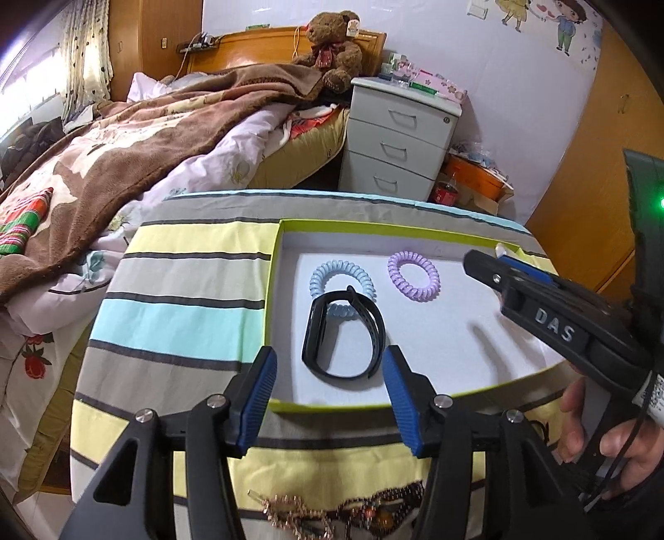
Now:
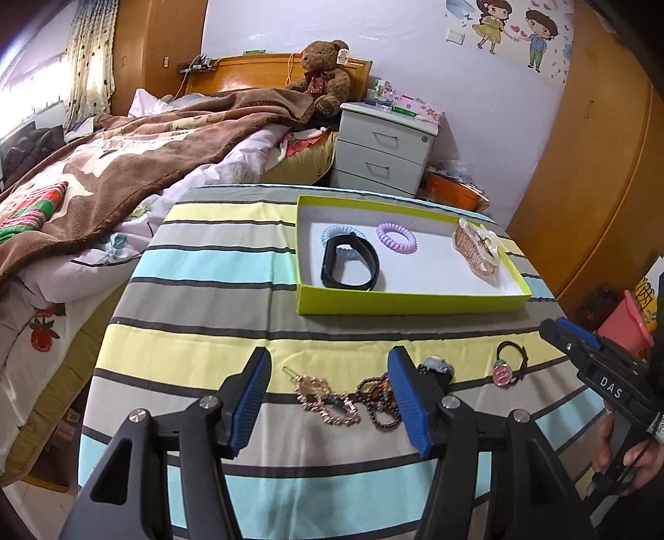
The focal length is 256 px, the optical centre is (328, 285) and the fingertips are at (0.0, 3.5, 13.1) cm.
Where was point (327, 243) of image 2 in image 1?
[314, 303]
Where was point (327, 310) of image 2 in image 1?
[309, 411]
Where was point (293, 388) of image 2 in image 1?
[262, 508]
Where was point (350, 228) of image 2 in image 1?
[350, 265]
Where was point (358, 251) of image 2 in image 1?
[358, 311]
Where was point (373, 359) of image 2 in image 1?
[363, 472]
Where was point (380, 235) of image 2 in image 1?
[393, 274]
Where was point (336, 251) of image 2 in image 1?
[326, 315]
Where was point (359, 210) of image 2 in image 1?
[364, 235]
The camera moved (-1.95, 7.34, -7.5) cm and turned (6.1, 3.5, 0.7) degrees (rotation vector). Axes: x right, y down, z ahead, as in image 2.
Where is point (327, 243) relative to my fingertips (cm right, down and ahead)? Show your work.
Match in image 1: (314, 303)
Lens distortion: small
Without the rotation = (314, 303) rotated by (-6.1, -3.5, -0.7) degrees = (298, 331)
Shift in y = 331 - 243 = 88 px
Pixels from centre = 331 - 285 = 46 px
Depth = (focal length · move down - pixels from centre · move ahead) / shift = (256 · 7.34 - 46 · (-7.5)) / 88 = (1879.04 - (-345)) / 88 = 2224.04 / 88 = 25.3 cm
Right of the camera = (x - centre x) · depth / focal length = (327 - 328) · 25.3 / 256 = -0.1 cm
Down from the camera = (y - centre y) · depth / focal length = (243 - 285) · 25.3 / 256 = -4.2 cm
Offset = (right, down, depth) - fingertips = (-0.1, -4.2, 25.3) - (0.0, 3.5, 13.1) = (-0.1, -7.7, 12.2) cm
Between the fingers? no
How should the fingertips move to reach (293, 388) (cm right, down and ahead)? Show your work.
Match in image 1: (262, 508)
Lens distortion: too large to triangulate
Depth by eye ≈ 16.7 cm
Right of the camera ≈ -2.4 cm
Down from the camera ≈ 7.2 cm
Offset = (right, down, depth) - fingertips = (-2.4, 7.2, 16.7) - (0.0, 3.5, 13.1) = (-2.4, 3.7, 3.6) cm
Between the fingers? no
